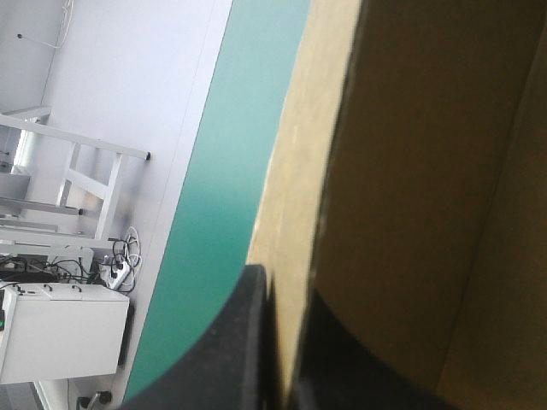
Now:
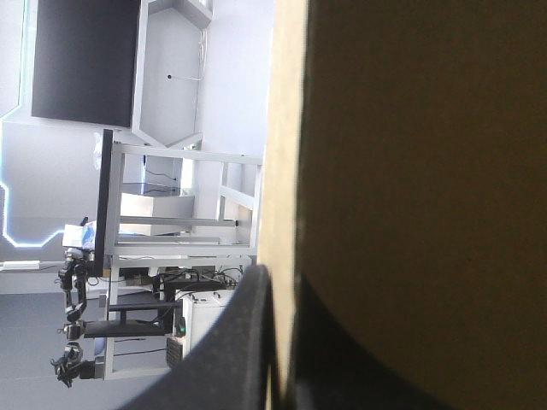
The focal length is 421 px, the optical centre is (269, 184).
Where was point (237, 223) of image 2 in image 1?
[81, 211]
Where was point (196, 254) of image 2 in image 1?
[24, 241]
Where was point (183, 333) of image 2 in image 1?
[1, 327]
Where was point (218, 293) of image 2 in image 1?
[49, 286]
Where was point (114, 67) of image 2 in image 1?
out of view
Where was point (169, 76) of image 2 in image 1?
[19, 35]
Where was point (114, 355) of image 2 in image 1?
out of view
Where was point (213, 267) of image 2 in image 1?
[45, 257]
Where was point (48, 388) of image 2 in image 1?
out of view
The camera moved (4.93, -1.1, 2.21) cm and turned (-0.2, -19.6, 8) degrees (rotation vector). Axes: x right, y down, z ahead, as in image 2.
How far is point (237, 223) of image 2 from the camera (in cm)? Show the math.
Match in image 1: (81, 211)
Lens distortion: small
Corrected for the turn = (81, 211) rotated by (0.2, 19.6, -8) degrees = (241, 222)
Disparity in x = 241 - 237 = 4 px, too small to triangulate
Depth by eye ~ 350.0 cm
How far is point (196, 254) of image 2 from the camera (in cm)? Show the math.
Match in image 1: (24, 241)
Lens distortion: small
Corrected for the turn = (24, 241) rotated by (0.2, 19.6, -8) degrees = (198, 253)
Disparity in x = 198 - 196 = 2 px, too small to triangulate
Depth by eye ~ 300.6 cm
